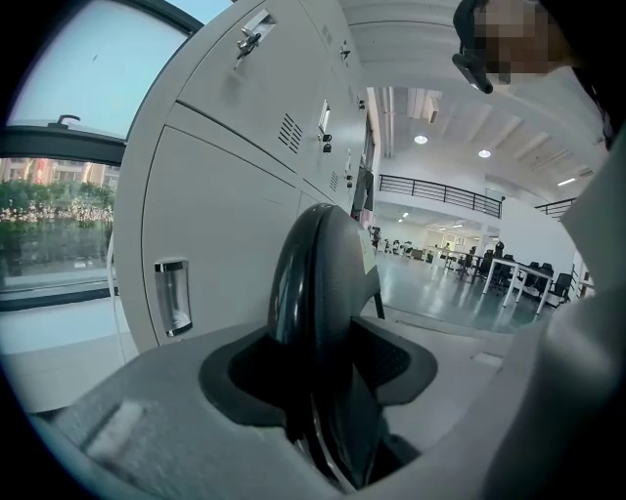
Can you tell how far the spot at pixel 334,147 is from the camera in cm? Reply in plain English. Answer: It's about 43.9 centimeters away.
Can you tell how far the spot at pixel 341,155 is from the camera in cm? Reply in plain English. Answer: It's about 52.2 centimeters away.
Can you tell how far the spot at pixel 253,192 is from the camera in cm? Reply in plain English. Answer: It's about 21.6 centimeters away.
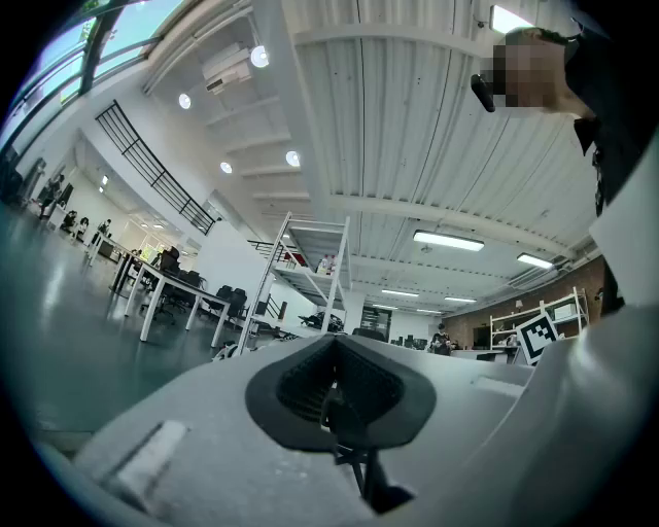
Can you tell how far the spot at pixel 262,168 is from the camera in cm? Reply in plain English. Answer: It's about 596.8 centimeters away.
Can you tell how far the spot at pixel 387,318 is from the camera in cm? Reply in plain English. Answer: It's about 618.4 centimeters away.
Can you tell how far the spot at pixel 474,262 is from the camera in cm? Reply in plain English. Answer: It's about 299.4 centimeters away.
